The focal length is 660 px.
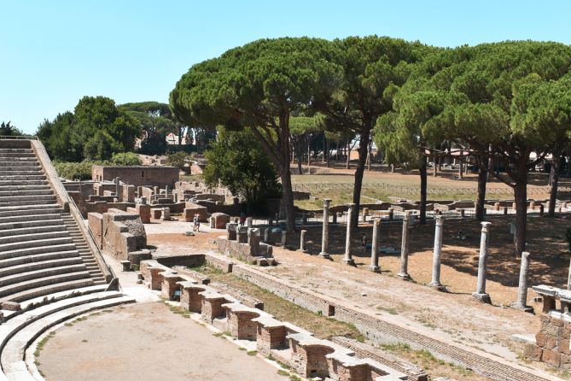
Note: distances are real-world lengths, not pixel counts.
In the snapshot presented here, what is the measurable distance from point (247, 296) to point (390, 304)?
4.55 m

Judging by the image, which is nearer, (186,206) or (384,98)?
(384,98)

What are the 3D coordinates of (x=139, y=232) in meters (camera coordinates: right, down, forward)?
(-6.15, 1.78, 27.30)

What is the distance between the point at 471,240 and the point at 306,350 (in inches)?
829

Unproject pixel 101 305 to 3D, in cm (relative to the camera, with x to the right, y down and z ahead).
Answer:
(-578, 360, 2016)

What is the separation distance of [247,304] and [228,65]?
1619 centimetres

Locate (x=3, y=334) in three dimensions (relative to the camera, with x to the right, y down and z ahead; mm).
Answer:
(-7255, 3705, 16383)

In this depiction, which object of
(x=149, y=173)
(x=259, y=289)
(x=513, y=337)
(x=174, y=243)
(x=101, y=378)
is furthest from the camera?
(x=149, y=173)

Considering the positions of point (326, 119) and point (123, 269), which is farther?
point (326, 119)

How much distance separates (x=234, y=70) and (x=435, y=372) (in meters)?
19.4

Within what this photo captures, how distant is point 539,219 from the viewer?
43263mm

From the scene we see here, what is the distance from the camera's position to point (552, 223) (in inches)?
1650

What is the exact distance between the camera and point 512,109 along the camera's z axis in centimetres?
2396

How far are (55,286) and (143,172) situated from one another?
3418 cm

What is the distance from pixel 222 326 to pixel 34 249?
24.9 feet

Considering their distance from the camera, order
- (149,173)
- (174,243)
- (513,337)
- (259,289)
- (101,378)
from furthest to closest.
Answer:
1. (149,173)
2. (174,243)
3. (259,289)
4. (513,337)
5. (101,378)

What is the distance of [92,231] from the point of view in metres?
29.6

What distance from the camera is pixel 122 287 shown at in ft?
74.5

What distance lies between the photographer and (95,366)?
50.1 feet

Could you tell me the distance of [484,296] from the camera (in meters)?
22.0

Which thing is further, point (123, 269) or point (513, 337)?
point (123, 269)

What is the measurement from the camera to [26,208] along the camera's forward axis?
2392cm

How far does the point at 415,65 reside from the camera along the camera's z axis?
31645 millimetres
